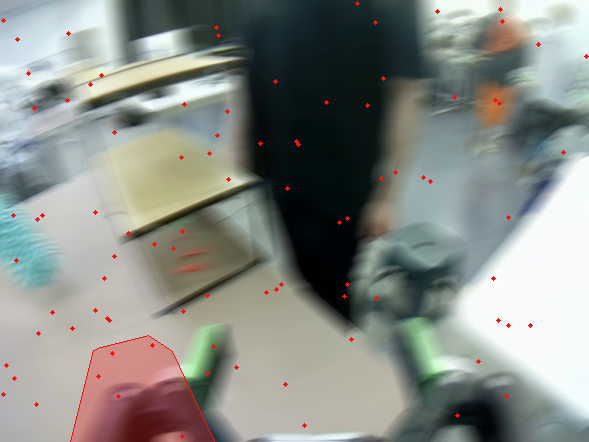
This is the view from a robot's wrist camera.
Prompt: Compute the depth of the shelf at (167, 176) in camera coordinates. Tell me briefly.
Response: Roughly 532 mm.

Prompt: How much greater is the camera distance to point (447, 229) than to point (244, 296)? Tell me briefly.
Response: Something like 1440 mm.

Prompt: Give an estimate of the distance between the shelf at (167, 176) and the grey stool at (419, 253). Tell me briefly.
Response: Just about 994 mm.

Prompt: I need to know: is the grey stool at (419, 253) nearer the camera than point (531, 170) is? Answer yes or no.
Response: Yes.

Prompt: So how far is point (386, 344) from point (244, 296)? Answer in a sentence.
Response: That's roughly 991 mm.

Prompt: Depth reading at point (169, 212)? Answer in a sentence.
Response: Its depth is about 438 mm.

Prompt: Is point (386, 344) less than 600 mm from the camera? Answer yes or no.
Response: No.

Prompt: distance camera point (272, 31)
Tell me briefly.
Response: 525 mm or so.

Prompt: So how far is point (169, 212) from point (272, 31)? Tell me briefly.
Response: Approximately 370 mm.

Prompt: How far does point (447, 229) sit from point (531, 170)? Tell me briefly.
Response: ~1339 mm

